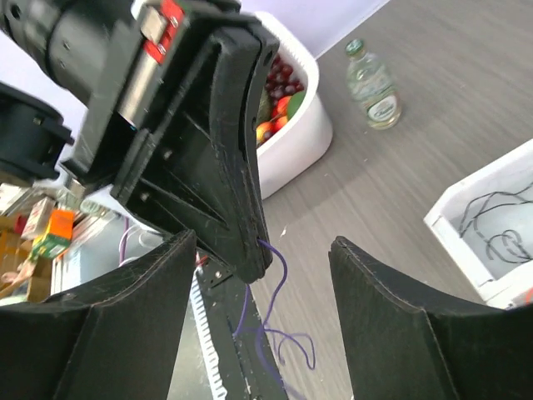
If the centre marker had to be moved to sit on the white tray at (x=502, y=282), should the marker go right or left? -> right
In the picture, is moving to the bottle at (x=371, y=83) from the centre a move towards or away from the right edge? -> towards
